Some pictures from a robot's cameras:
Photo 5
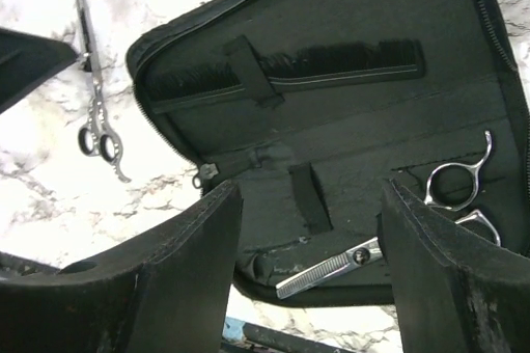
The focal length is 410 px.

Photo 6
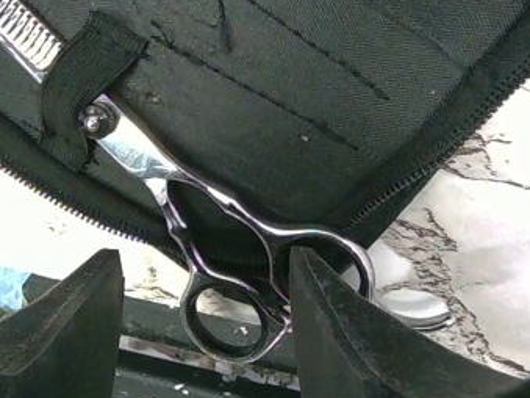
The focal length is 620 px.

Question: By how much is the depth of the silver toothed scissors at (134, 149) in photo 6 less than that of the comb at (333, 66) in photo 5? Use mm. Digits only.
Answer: 65

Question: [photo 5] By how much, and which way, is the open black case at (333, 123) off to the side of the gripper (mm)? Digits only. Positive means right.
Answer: +11

